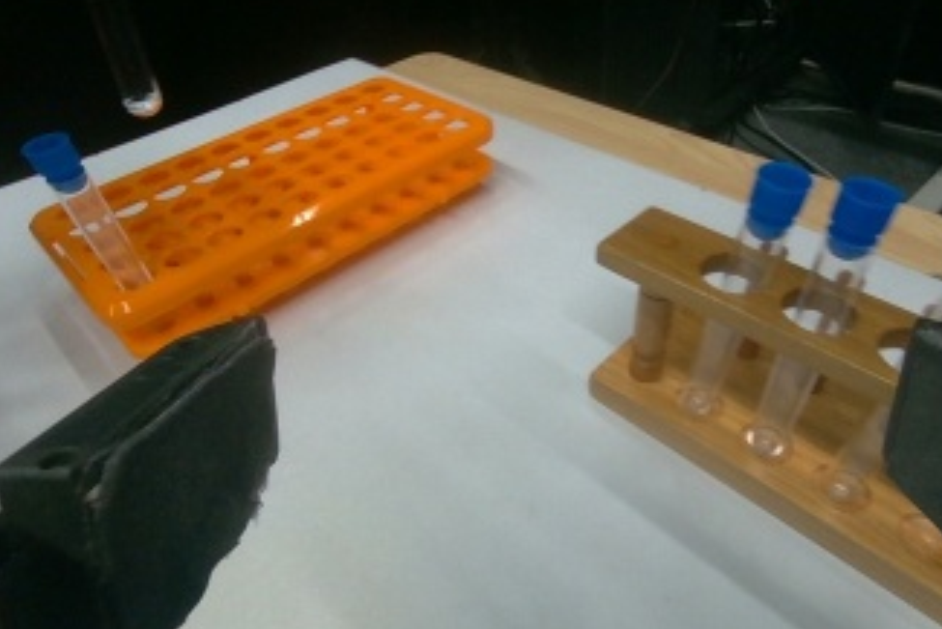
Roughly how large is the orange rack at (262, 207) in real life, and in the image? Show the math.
True size ≈ 23.8 cm
Opposite edges: (77, 289), (489, 124)
Size in pixels = sqrt((489 - 77)^2 + (289 - 124)^2) = 444 px
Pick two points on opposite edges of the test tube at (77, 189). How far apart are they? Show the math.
True size ≈ 7.2 cm
Opposite edges: (40, 137), (144, 283)
Size in pixels = sqrt((144 - 40)^2 + (283 - 137)^2) = 179 px
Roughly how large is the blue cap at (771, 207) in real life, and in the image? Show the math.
True size ≈ 2.3 cm
Opposite edges: (760, 235), (790, 163)
Size in pixels = sqrt((790 - 760)^2 + (235 - 163)^2) = 78 px
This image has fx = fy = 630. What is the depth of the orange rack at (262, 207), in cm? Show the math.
Depth = focal length * true size / size in pixels = 630 * 23.8 / 444 = 33.8 cm
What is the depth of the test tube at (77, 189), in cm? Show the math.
Depth = focal length * true size / size in pixels = 630 * 7.2 / 179 = 25.3 cm
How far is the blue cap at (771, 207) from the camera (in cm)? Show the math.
Depth = focal length * true size / size in pixels = 630 * 2.3 / 78 = 18.6 cm
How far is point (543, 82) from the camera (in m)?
1.662
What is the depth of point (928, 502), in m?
0.079
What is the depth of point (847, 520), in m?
0.218
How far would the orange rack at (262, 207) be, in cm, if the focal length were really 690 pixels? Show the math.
Depth = focal length * true size / size in pixels = 690 * 23.8 / 444 = 37.0 cm
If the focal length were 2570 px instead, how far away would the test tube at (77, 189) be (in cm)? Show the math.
Depth = focal length * true size / size in pixels = 2570 * 7.2 / 179 = 103.4 cm
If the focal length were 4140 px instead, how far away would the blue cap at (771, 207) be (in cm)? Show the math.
Depth = focal length * true size / size in pixels = 4140 * 2.3 / 78 = 122.1 cm
